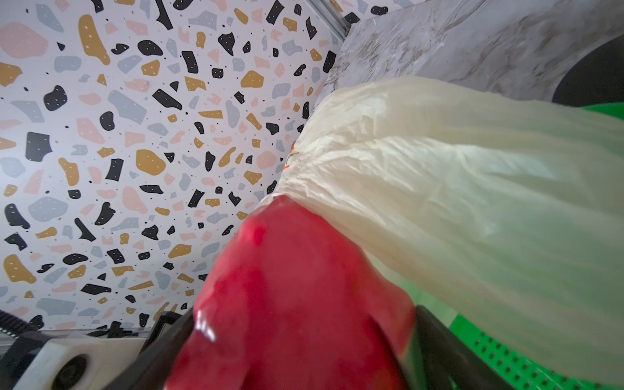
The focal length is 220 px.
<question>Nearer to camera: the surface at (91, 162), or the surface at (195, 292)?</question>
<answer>The surface at (91, 162).</answer>
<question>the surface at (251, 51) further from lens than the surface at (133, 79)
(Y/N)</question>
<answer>Y.</answer>
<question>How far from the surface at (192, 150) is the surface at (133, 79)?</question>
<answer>17.8 cm.</answer>
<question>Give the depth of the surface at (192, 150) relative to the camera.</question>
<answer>57.4 cm.</answer>
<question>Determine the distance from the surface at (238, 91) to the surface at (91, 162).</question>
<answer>36.4 cm.</answer>
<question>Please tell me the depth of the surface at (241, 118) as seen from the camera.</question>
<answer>60.2 cm.</answer>
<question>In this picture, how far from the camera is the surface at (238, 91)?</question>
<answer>57.6 cm.</answer>
